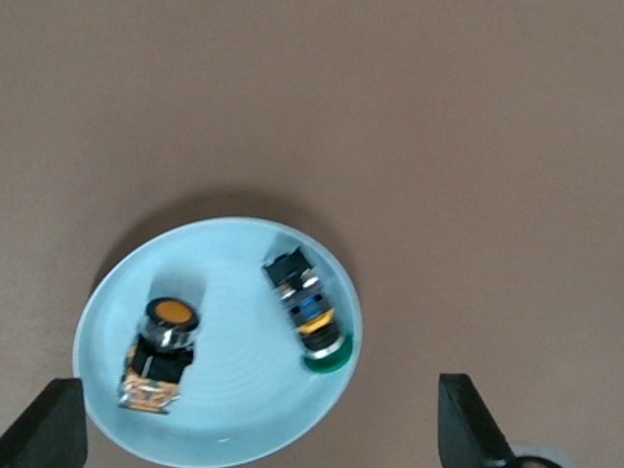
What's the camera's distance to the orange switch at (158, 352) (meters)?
0.373 meters
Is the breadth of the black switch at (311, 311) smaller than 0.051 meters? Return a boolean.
True
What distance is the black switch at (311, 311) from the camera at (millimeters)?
376 millimeters
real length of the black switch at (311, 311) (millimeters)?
85 millimeters
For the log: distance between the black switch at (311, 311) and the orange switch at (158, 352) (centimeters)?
9.9 centimeters
